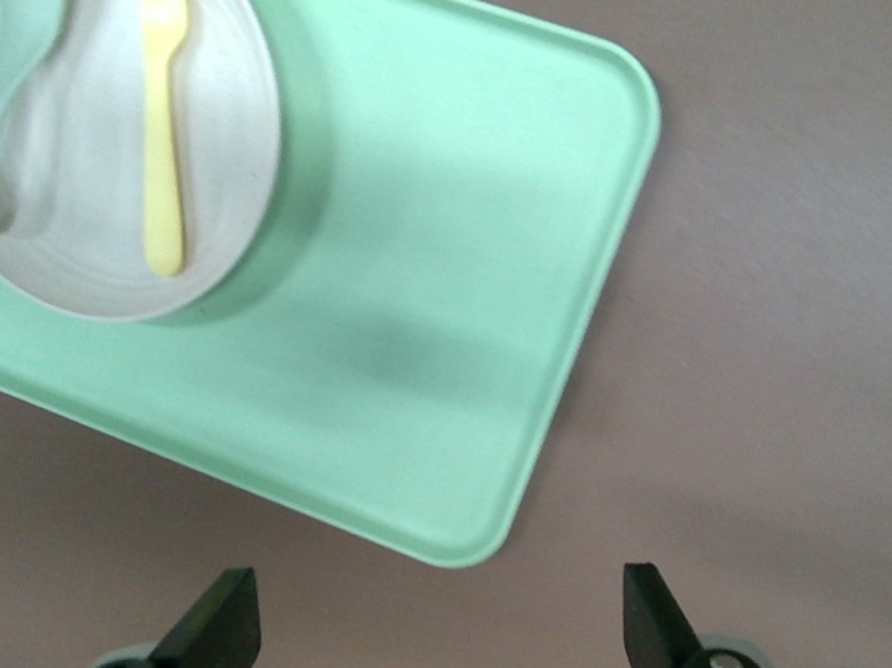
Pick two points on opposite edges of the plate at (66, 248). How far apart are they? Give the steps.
Real size ~ 13.5 cm
Opposite edges: (21, 90), (271, 187)
Size in the image = sqrt((271 - 21)**2 + (187 - 90)**2) = 268 px
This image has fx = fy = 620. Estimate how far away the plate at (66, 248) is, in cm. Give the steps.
Depth = focal length * real size / size in the image = 620 * 13.5 / 268 = 31.2 cm
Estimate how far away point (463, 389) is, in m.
0.311
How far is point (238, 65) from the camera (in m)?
0.287
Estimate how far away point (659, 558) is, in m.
0.315
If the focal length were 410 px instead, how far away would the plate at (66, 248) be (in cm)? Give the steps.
Depth = focal length * real size / size in the image = 410 * 13.5 / 268 = 20.7 cm
